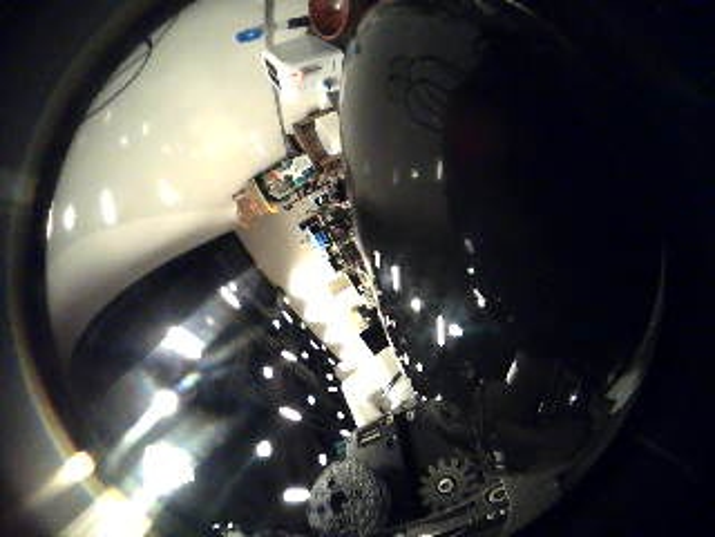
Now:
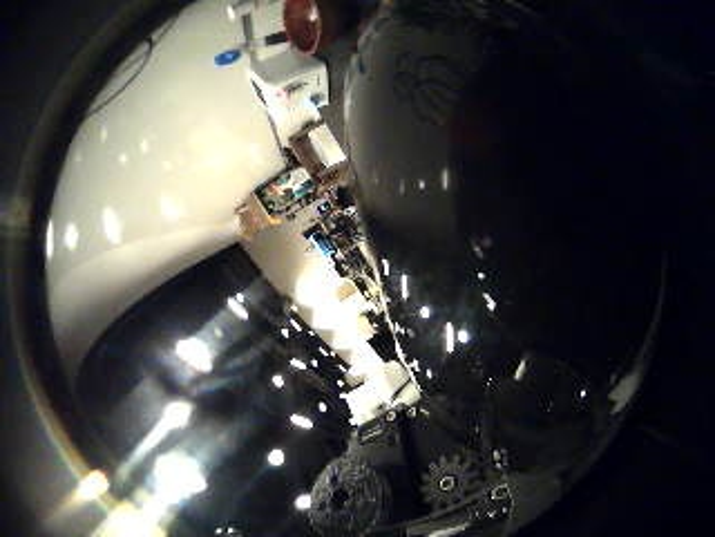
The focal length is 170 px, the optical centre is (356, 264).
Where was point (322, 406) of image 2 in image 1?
[311, 399]
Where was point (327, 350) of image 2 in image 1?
[318, 343]
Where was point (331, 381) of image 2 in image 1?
[321, 374]
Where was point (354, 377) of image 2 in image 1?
[344, 371]
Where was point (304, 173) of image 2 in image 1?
[307, 160]
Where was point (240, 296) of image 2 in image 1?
[233, 285]
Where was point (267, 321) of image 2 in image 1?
[258, 311]
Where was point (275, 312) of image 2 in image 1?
[267, 302]
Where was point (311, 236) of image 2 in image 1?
[308, 227]
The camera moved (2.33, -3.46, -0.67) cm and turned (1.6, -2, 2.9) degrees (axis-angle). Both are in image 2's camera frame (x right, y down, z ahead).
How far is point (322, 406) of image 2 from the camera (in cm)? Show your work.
In image 1: (311, 399)
Lens distortion: too large to triangulate
Depth ≈ 391.8 cm
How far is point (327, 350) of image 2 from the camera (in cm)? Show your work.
In image 1: (318, 343)
Lens distortion: small
With the camera's turn undone = (318, 343) rotated by (-1.6, 2, -2.9) degrees = (328, 350)
Shift in x = 328 − 327 = 1 px, too small to triangulate
Depth ≈ 604.9 cm
